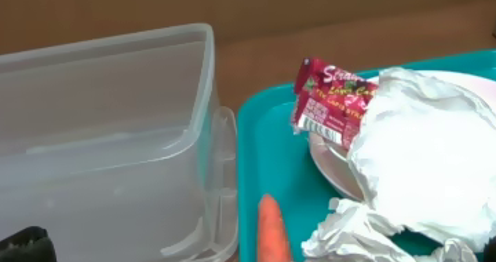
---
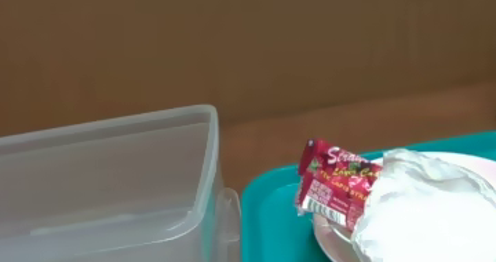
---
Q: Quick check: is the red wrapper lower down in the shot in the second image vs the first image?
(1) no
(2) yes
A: 2
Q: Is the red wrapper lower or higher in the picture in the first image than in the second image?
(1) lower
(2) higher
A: 2
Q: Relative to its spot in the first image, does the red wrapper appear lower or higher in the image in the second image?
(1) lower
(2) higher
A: 1
